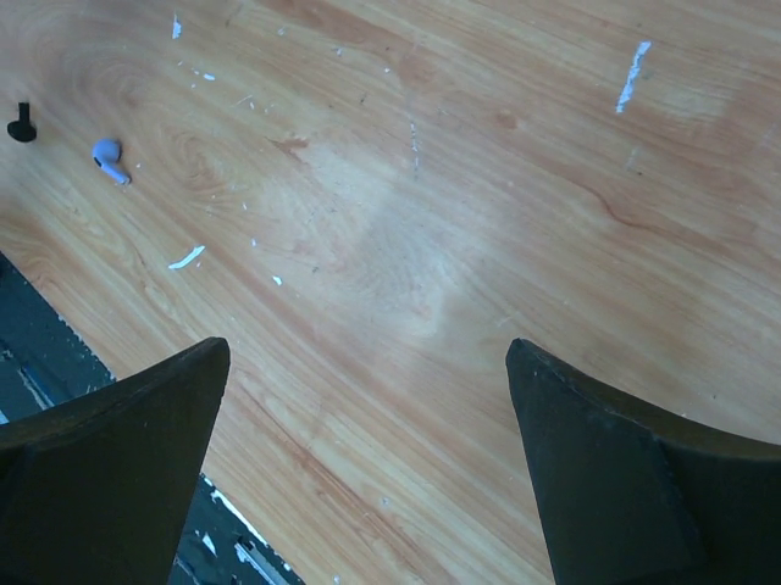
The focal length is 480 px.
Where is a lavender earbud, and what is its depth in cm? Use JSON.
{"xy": [106, 151], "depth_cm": 30.3}
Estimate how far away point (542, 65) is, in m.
0.189
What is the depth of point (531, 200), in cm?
19.5
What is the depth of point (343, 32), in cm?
22.9
